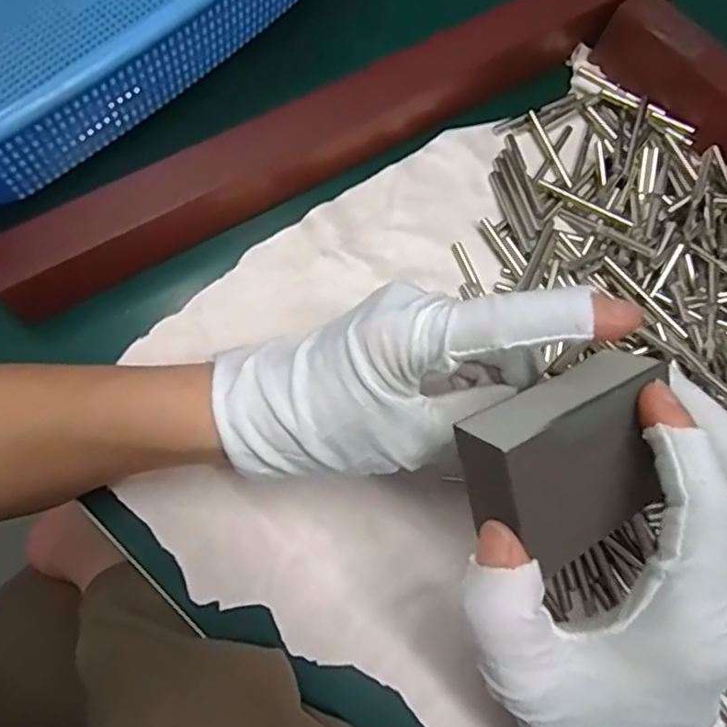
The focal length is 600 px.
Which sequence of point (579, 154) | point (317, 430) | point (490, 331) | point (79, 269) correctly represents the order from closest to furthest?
point (490, 331)
point (317, 430)
point (79, 269)
point (579, 154)

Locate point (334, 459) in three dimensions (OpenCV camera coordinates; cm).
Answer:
(-1.1, 3.4, 21.8)

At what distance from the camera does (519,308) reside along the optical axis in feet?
0.59

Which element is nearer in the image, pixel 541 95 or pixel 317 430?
pixel 317 430

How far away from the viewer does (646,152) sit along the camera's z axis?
1.032 feet

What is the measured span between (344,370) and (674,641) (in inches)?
4.80

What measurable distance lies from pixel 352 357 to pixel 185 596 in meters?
0.14

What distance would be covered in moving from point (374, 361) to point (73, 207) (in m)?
0.16

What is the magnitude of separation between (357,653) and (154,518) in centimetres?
10.4

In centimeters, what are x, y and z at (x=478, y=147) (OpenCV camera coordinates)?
(6.3, -12.0, 32.6)

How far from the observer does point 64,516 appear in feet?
1.48

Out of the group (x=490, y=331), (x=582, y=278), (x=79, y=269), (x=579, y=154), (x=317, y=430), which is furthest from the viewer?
(x=579, y=154)

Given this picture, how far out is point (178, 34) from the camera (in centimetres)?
27.6

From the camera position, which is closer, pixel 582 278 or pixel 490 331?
pixel 490 331

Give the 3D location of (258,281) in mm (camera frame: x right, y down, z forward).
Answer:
(-53, -42, 301)

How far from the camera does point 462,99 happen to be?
1.063 feet

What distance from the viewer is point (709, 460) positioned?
0.17 metres

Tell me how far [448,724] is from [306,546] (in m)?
0.09

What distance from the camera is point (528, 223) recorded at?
0.31m

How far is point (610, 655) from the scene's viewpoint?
0.18 meters

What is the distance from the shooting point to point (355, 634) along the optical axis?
0.856 ft

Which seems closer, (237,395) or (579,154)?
(237,395)

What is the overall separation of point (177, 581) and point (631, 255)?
26.2 cm
